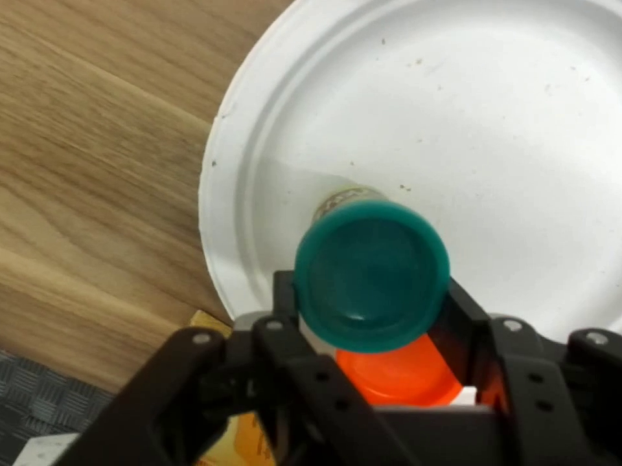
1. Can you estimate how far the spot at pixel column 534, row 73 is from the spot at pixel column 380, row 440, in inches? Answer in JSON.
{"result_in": 6.5}
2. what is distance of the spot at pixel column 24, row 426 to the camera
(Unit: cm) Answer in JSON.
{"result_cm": 41.8}
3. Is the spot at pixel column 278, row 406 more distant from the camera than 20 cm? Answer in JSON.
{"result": false}
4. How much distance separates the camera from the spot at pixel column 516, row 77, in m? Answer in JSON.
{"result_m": 0.192}
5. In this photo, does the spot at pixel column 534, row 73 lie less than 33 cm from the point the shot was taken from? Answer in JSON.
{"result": true}
